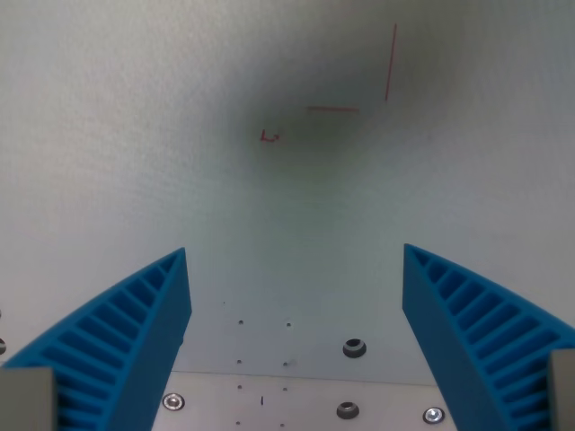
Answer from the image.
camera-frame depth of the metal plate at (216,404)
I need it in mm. Approx. 351 millimeters
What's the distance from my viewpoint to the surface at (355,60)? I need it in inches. Approx. 10.4 inches
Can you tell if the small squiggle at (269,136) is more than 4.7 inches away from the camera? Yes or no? Yes
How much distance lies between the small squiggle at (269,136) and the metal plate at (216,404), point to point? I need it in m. Approx. 0.181 meters
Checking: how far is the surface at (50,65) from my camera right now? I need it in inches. Approx. 10.3 inches
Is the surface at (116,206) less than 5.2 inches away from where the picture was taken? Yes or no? No
